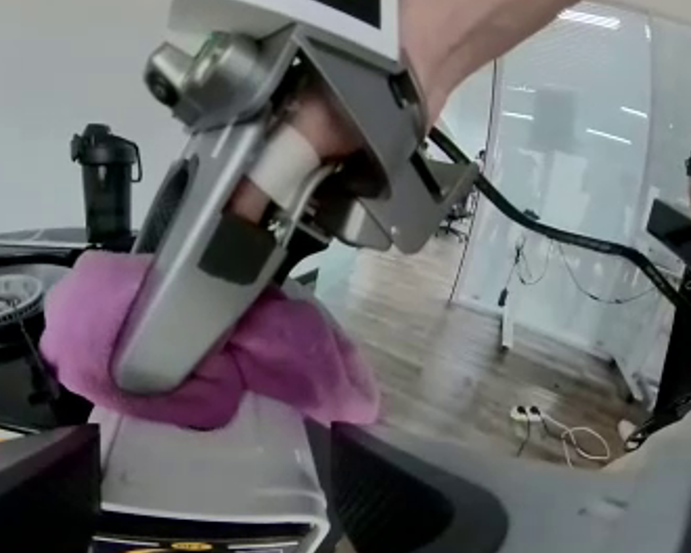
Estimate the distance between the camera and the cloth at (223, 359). From where the picture was taken, the cloth at (223, 359) is about 12.5 cm away.
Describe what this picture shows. A hand-operated grey gripper presses on a crumpled pink-purple cloth on top of a light-coloured object, in a room with a wooden floor and glass panels.
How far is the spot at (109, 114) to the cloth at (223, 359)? A string stretched from the spot at (109, 114) to the cloth at (223, 359) would measure 100.8 cm.
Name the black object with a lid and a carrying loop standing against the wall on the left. It is a black drink bottle.
